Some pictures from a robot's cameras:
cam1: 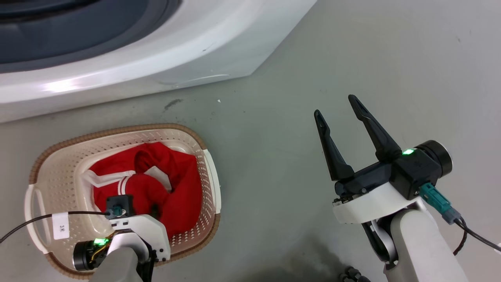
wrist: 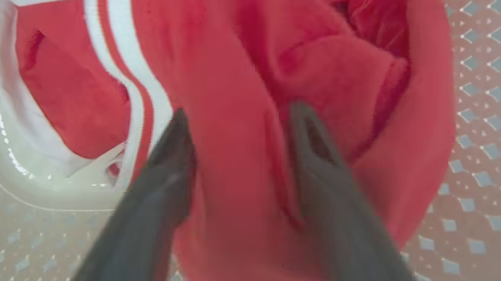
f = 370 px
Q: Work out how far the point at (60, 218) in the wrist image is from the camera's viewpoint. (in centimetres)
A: 21.8
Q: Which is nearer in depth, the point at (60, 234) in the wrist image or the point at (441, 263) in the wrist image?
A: point at (441, 263) in the wrist image
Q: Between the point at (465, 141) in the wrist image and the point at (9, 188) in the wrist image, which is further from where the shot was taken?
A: point at (9, 188) in the wrist image
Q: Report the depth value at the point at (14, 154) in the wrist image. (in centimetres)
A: 21.8
